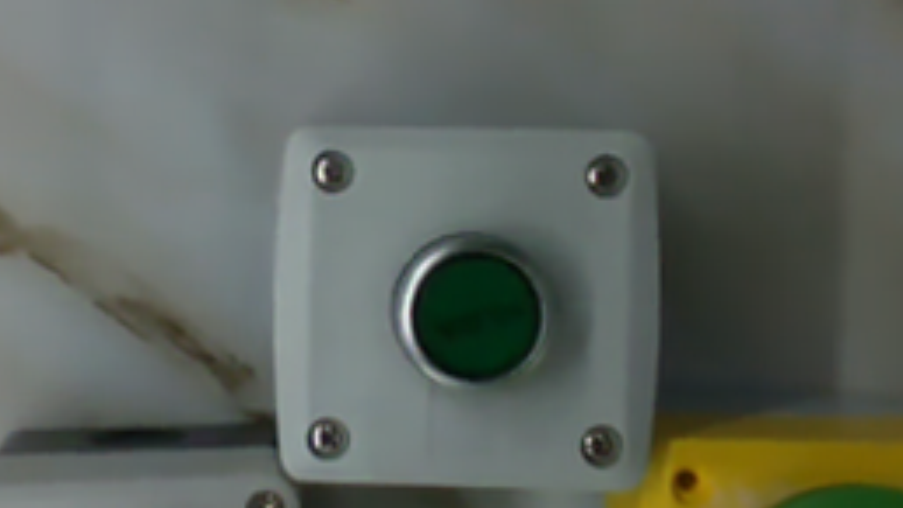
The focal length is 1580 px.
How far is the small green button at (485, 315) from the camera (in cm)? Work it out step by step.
Actual size ≈ 2.4 cm
Edges: (407, 315), (540, 315)
Size in the image = 540 - 407 = 133 px
Distance from the camera = focal length × actual size / size in the image = 1580 × 2.4 / 133 = 28.5 cm
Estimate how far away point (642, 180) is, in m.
0.302
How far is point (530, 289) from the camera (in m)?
0.291
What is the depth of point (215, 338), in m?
0.375
